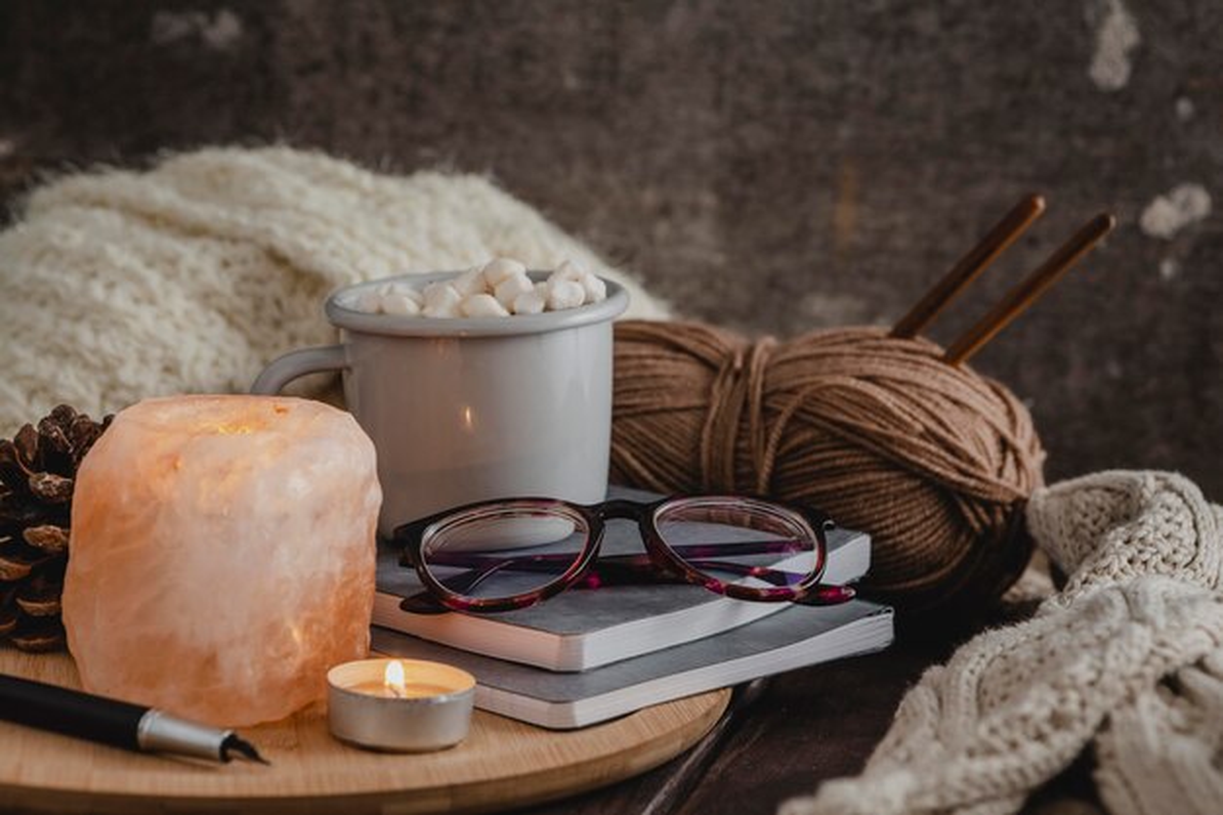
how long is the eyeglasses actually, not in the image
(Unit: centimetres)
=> Estimated 12.5 cm.
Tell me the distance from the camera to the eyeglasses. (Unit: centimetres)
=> It's 70.5 cm away.
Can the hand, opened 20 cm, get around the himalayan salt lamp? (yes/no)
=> yes
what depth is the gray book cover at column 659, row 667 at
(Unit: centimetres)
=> 63.0 cm, roughly.
